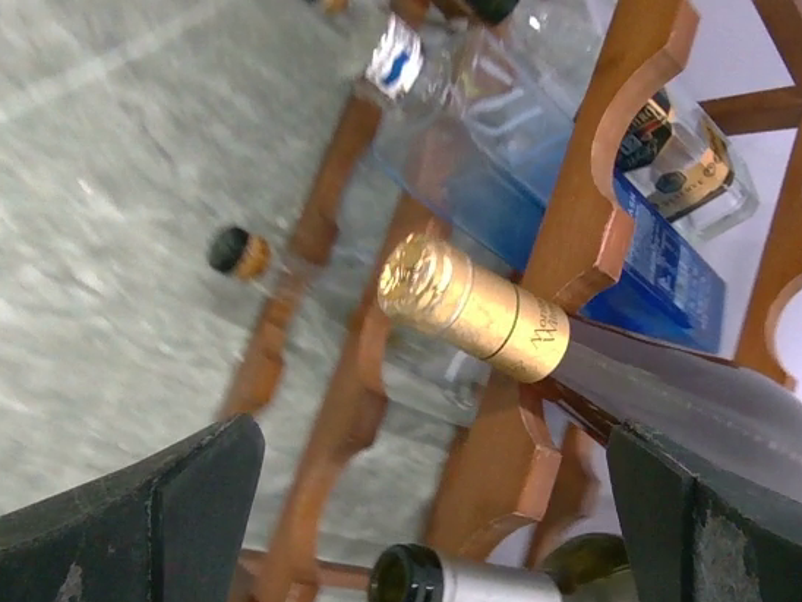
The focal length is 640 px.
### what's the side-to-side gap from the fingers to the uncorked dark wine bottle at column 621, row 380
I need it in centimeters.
6.8 centimeters to the right

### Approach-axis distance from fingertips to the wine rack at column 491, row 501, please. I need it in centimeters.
2.7 centimeters

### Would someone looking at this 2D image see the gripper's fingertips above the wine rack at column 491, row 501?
Yes

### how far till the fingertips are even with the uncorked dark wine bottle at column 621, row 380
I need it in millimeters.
65 millimeters

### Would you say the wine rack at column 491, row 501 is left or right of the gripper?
Right

